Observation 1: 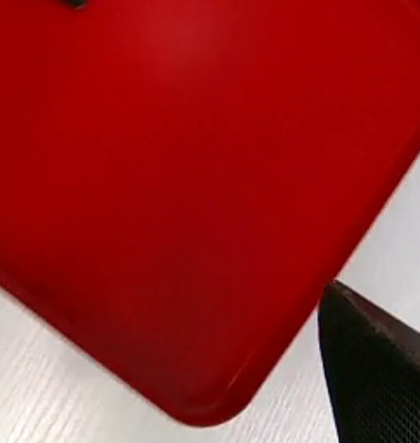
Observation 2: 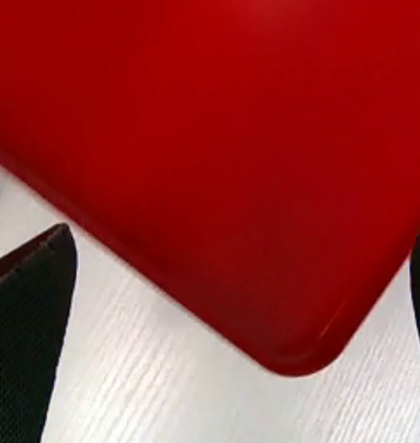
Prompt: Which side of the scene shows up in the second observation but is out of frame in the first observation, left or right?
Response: left

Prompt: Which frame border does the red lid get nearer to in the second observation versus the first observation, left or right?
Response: right

